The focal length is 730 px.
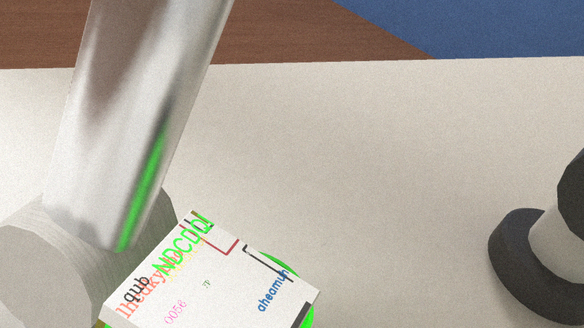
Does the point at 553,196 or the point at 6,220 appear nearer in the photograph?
the point at 6,220

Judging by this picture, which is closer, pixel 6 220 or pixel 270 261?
pixel 270 261

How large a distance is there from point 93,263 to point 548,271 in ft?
1.549

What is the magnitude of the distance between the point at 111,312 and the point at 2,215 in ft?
0.985

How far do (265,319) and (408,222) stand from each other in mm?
437

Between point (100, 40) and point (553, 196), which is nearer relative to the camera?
point (100, 40)

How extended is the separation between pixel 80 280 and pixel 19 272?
1.78 inches

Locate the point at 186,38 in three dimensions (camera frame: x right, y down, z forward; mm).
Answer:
(-46, -54, 318)

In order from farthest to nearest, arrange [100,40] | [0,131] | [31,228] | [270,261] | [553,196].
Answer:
[553,196] → [0,131] → [31,228] → [270,261] → [100,40]

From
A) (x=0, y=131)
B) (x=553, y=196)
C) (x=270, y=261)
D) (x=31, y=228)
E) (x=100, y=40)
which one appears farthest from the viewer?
(x=553, y=196)

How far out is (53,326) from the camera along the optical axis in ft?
1.380

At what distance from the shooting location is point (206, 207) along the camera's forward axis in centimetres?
64.6

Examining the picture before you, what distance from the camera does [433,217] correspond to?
2.487 feet

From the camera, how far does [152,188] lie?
1.274 feet

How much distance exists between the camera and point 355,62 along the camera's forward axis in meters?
0.932

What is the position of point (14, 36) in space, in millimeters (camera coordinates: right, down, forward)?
(-842, -389, 2230)

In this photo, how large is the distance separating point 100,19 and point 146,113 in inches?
1.88

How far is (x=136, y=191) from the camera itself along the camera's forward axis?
37.9 centimetres

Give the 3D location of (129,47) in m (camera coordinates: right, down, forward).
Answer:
(-0.070, -0.051, 0.318)

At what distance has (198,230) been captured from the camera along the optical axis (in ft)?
1.126

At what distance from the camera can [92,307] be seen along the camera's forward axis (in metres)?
0.397

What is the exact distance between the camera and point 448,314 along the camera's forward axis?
2.174 ft

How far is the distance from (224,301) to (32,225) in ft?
0.443
